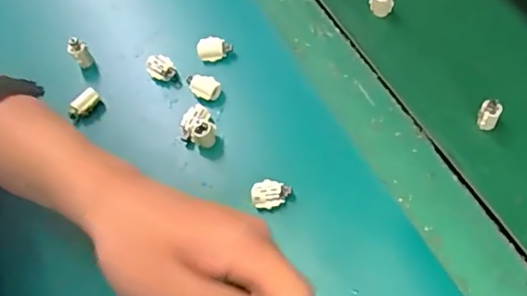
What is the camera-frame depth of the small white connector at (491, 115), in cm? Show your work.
Edges: (495, 99), (481, 130)
Real size across the view ≈ 2.6 cm
Size in the image = √((495 - 481)² + (130 - 99)²) = 34 px
Focal length ≈ 540 px
Distance = focal length · real size / size in the image = 540 · 2.6 / 34 = 41.3 cm
